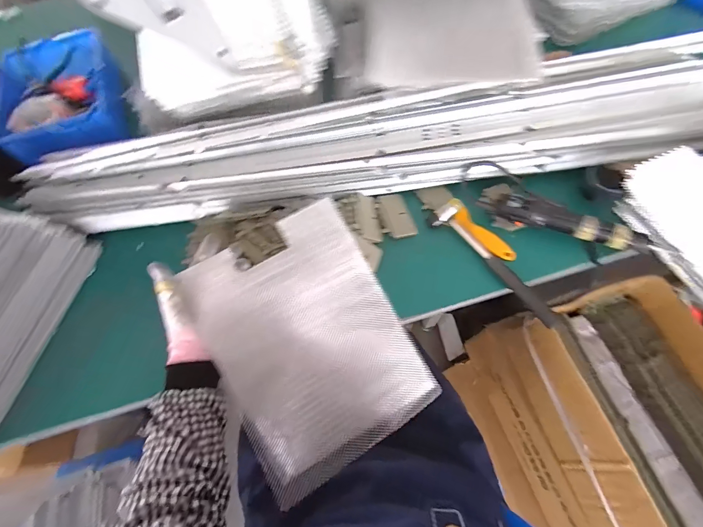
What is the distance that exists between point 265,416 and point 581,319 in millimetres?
658

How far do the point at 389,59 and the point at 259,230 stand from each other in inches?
14.88

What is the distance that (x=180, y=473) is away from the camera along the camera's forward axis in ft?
1.170

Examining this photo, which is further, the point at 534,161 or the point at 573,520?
the point at 573,520

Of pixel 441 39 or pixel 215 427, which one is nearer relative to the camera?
pixel 215 427

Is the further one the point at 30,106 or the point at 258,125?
the point at 30,106

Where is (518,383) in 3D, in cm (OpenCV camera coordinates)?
(35.1, 25.2, 68.3)

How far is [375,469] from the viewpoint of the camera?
0.382 m

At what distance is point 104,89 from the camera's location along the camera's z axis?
0.630m

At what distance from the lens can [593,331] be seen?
679 mm

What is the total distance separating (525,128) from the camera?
0.556 meters

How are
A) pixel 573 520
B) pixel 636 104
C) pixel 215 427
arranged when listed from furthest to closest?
pixel 573 520 → pixel 636 104 → pixel 215 427

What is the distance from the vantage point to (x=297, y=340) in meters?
0.469

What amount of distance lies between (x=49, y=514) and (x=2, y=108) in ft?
2.422

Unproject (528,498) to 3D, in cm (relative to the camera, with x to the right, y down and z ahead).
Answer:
(41.2, 54.8, 75.7)

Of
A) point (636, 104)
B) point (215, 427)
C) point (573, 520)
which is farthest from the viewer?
point (573, 520)

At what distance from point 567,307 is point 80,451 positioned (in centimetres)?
156.2

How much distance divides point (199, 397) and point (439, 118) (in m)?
0.568

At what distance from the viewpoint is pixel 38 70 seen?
687mm

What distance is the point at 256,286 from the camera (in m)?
0.460

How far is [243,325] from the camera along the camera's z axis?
1.483 feet

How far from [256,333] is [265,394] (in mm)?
85

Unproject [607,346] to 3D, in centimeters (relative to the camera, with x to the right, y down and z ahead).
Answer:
(52.2, 17.0, 66.5)
